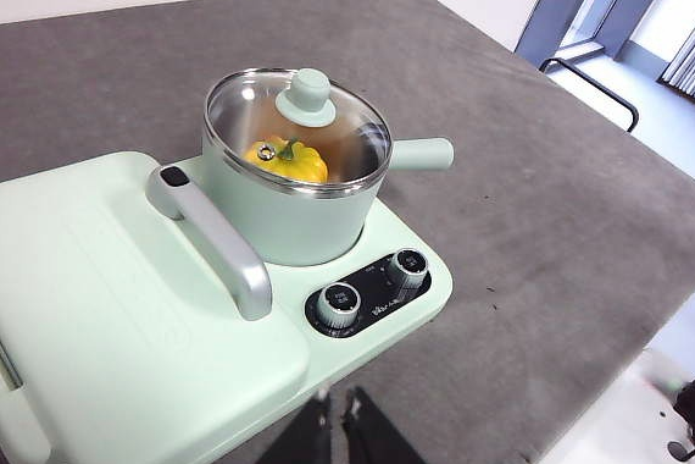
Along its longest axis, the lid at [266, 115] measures 6.0 inches.
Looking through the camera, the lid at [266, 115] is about 18.5 inches away.
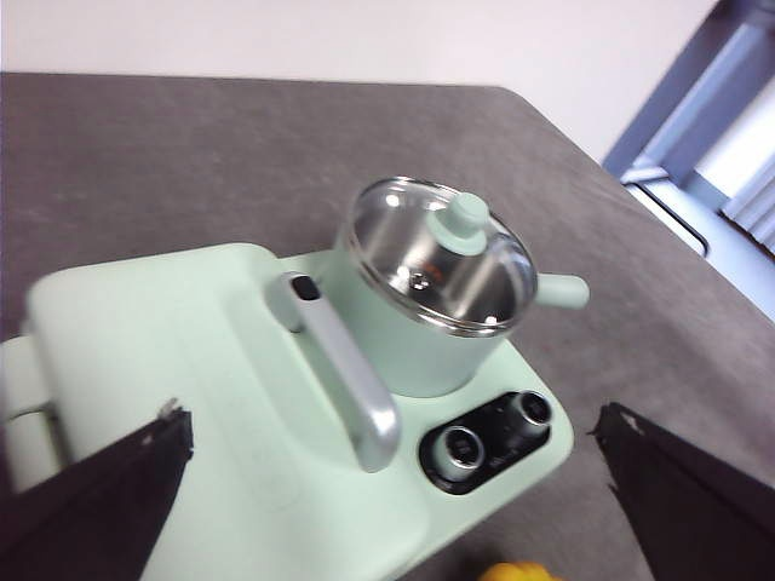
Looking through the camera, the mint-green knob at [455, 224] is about 15.4 inches away.
